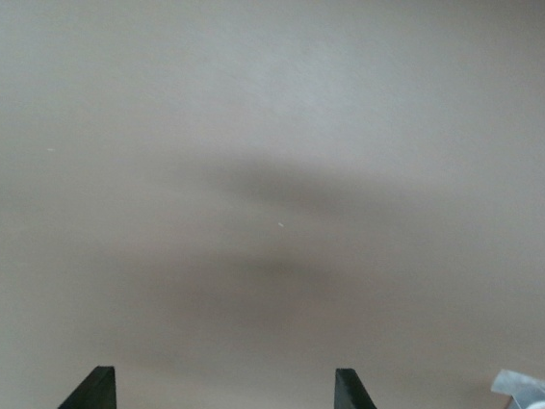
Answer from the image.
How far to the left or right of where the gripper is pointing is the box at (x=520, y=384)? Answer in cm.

33 right

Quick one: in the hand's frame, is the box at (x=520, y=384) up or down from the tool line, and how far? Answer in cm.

14 down

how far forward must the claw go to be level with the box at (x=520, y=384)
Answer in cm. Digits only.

26

